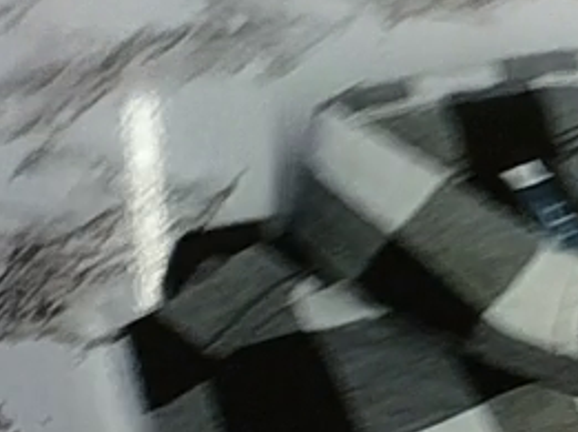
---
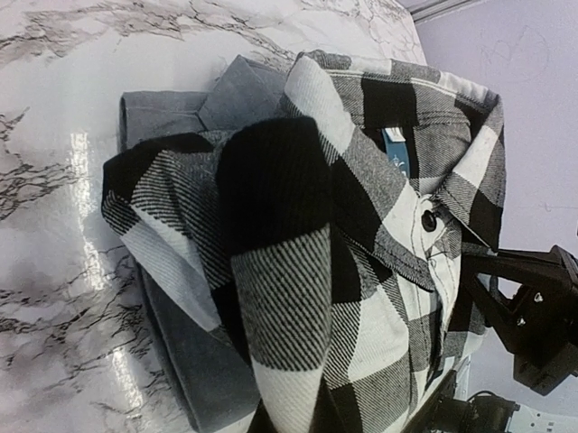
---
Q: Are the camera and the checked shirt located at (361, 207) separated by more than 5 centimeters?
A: yes
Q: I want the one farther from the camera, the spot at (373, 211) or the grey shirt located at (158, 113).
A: grey shirt located at (158, 113)
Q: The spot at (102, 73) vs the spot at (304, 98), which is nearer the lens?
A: spot at (304, 98)
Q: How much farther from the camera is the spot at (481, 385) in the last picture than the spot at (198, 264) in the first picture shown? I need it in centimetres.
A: 32.0
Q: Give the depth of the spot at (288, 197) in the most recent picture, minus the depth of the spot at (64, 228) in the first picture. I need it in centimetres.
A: -17.5
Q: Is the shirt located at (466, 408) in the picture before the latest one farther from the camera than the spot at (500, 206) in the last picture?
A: yes
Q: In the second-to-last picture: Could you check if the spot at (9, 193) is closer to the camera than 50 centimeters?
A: yes
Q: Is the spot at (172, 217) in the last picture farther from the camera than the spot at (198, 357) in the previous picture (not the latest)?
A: no
